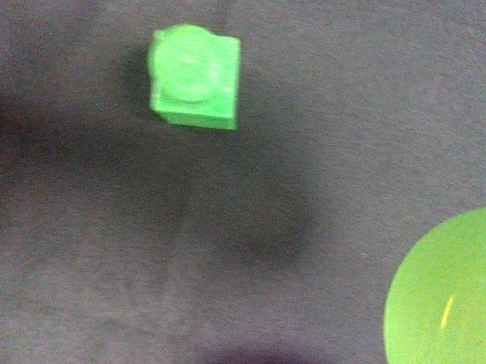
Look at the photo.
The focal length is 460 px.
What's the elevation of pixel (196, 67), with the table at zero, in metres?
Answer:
0.058
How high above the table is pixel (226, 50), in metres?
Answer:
0.056
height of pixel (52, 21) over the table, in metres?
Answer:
0.000
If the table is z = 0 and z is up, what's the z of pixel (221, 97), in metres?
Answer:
0.045
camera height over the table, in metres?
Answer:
0.217
